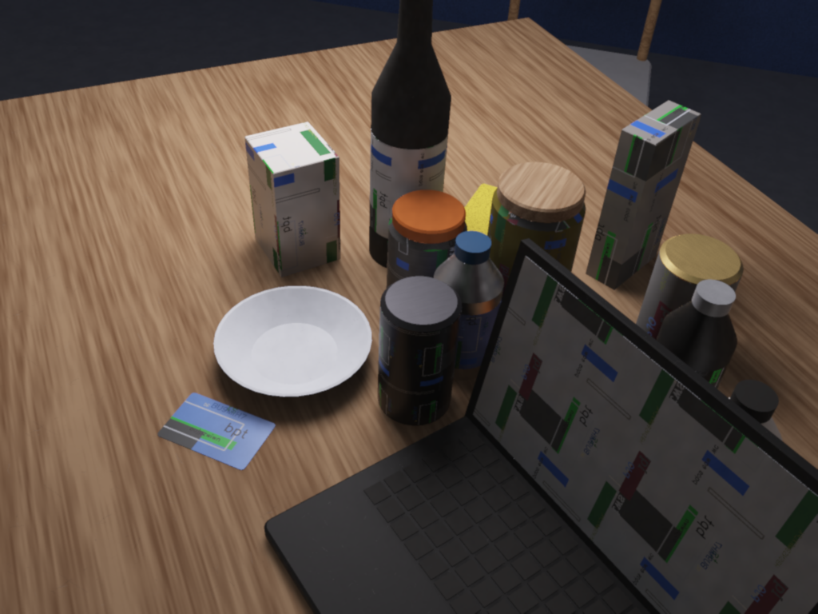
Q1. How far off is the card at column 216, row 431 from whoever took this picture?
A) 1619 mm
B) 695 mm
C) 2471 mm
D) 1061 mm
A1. B

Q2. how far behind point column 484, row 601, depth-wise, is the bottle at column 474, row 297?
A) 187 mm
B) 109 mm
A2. B

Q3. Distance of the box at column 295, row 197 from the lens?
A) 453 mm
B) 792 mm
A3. B

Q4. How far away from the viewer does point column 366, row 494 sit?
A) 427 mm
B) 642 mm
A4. B

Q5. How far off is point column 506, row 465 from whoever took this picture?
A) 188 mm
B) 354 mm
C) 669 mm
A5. C

